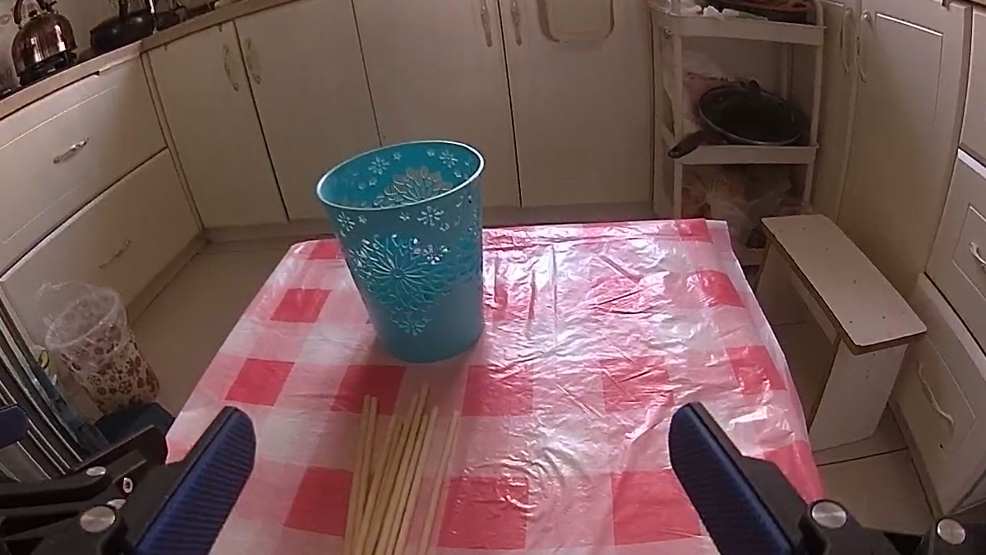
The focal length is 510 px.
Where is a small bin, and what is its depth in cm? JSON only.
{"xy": [403, 207], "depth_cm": 33.8}
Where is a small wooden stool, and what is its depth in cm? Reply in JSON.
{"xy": [814, 263], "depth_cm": 70.8}
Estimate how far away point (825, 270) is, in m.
0.692
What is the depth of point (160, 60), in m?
1.280
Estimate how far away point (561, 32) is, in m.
1.022
